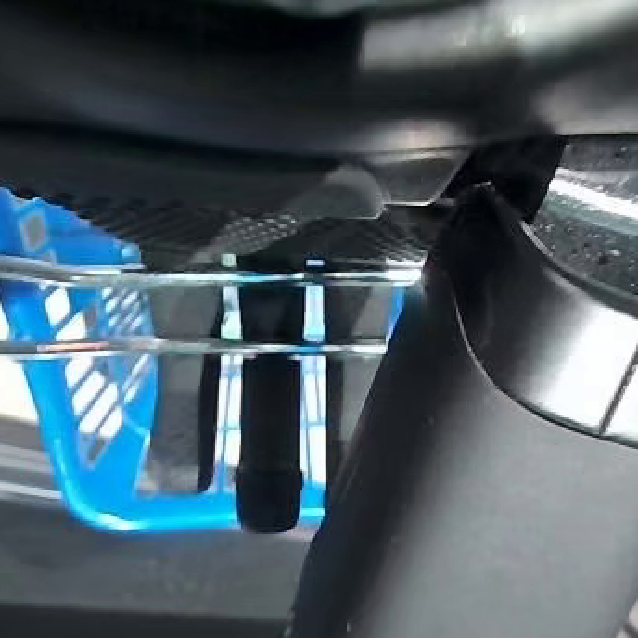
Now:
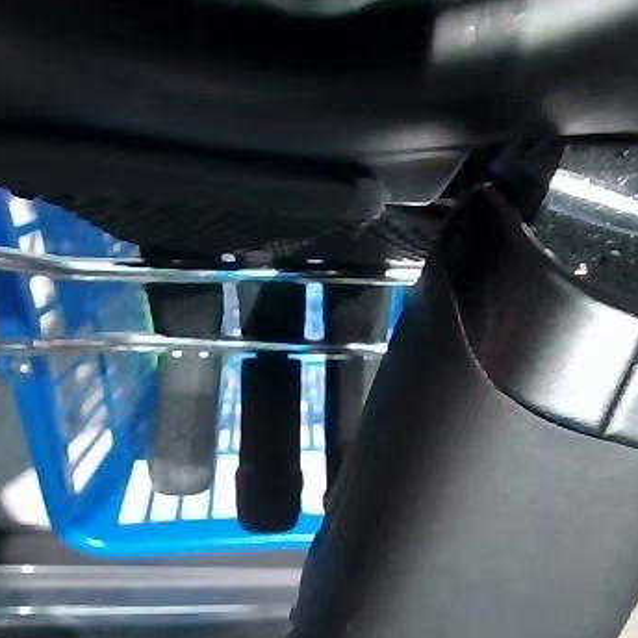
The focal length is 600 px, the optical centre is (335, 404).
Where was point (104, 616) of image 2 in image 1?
[37, 496]
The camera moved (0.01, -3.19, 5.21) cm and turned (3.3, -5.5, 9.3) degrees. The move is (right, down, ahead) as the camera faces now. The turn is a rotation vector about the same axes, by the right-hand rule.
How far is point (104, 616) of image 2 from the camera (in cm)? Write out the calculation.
Same point in image 1: (37, 496)
Lens distortion: small
Corrected for the turn = (37, 496) rotated by (-3.3, 5.5, -9.3) degrees = (123, 568)
Disparity in y = 568 - 616 = -48 px
Pixels from centre = 568 - 404 = 164 px
Depth = (focal length * move down - pixels from centre * move ahead) / disparity = (600 * (-3.19) - 164 * 5.21) / (-48) = (-1914 - 854.44) / (-48) = -2768.44 / (-48) = 57.7 cm
